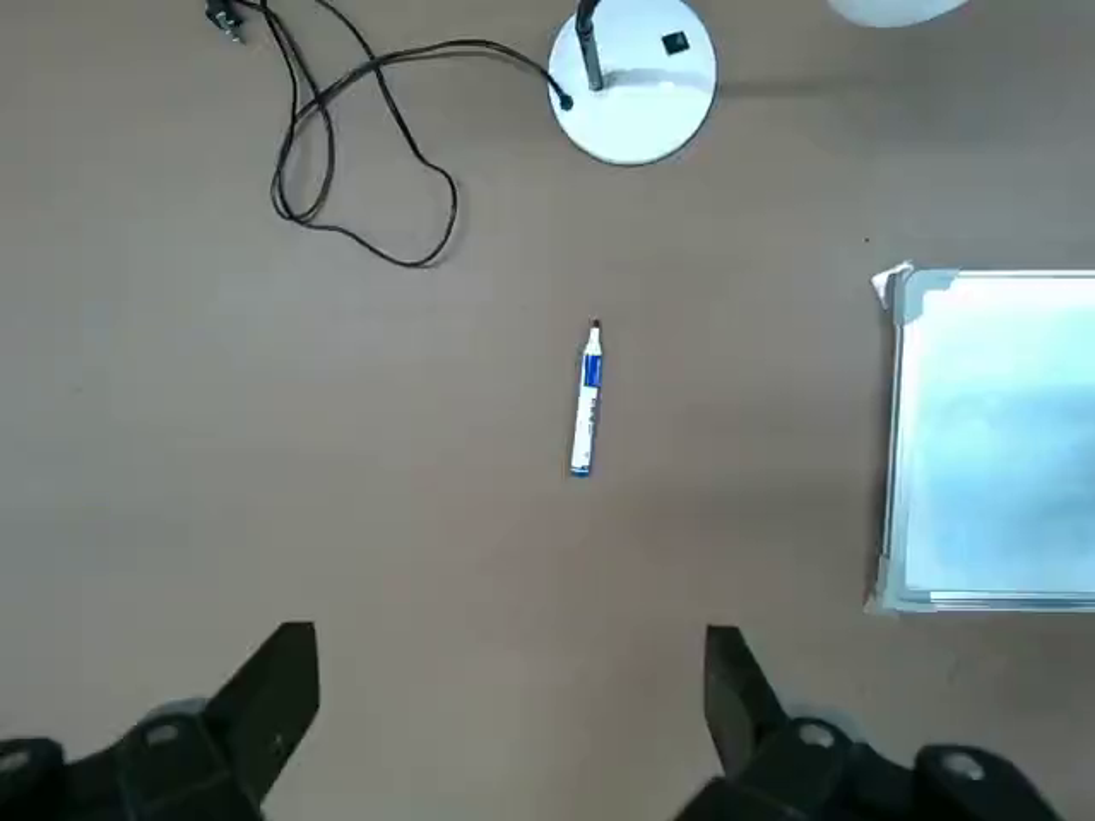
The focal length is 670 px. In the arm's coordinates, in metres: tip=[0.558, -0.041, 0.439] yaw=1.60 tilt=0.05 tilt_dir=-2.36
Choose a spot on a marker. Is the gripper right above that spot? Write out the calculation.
Marker: at (591, 358)
Going straight down, the gripper lands at: (565, 431)
Offset right in the picture: about 0.023 m
Offset up in the picture: about 0.064 m
Picture right, in the arm's axes = (cos(yaw), sin(yaw)) = (cos(1.60), sin(1.60)) = (-0.029, 1.000)
Picture up, in the arm's axes = (-sin(yaw), cos(yaw)) = (-1.000, -0.029)
Move = offset right * picture right + offset up * picture up = 0.023 * (-0.029, 1.000) + 0.064 * (-1.000, -0.029) = (-0.065, 0.021) m
Target = tip + move = (0.558, -0.041) + (-0.065, 0.021) = (0.493, -0.020) m
Distance to move = sqrt((-0.065)^2 + 0.021^2) = 0.068 m
Lined up (within 0.02 m)? 0.068 >= 0.02, so no
